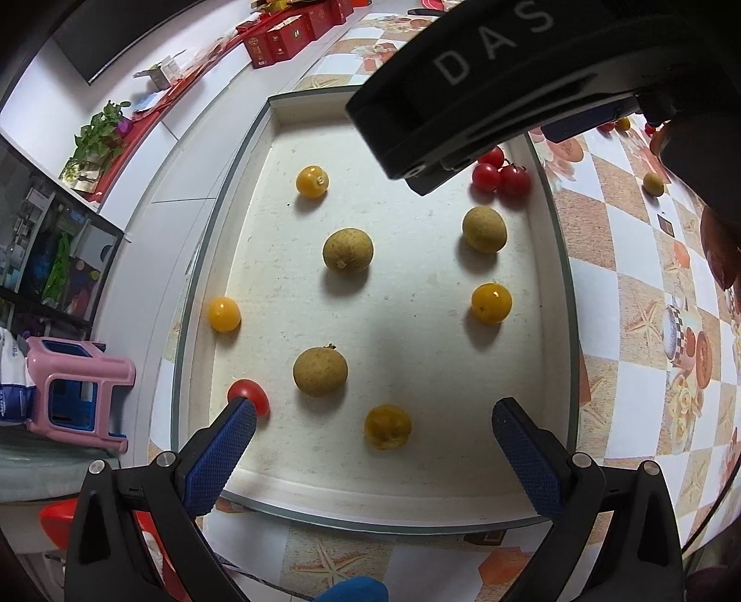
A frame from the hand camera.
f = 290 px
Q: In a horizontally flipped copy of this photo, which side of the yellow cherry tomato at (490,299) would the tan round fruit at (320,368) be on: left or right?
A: right
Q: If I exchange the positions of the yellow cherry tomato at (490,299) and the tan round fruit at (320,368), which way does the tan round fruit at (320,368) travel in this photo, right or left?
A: right
